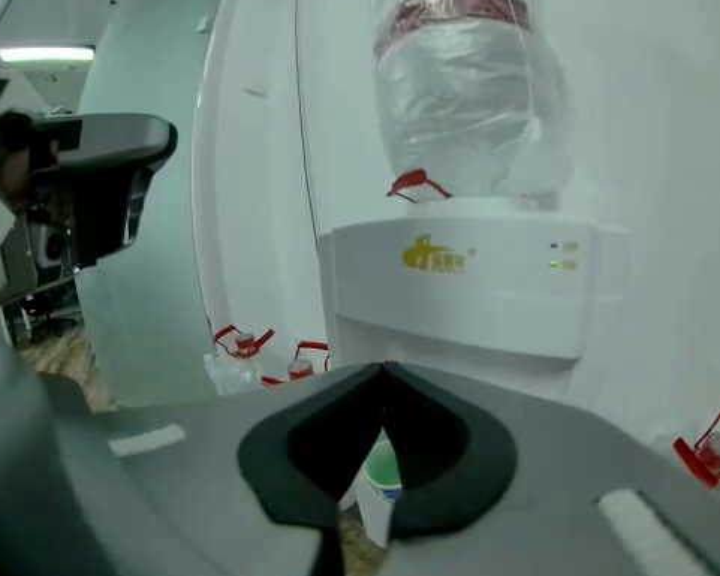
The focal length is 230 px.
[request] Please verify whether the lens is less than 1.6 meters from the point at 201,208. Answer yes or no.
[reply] Yes
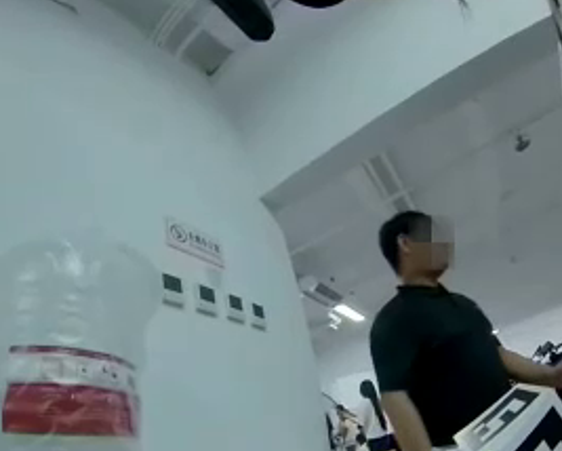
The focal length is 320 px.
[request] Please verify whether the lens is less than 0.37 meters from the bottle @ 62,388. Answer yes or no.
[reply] Yes
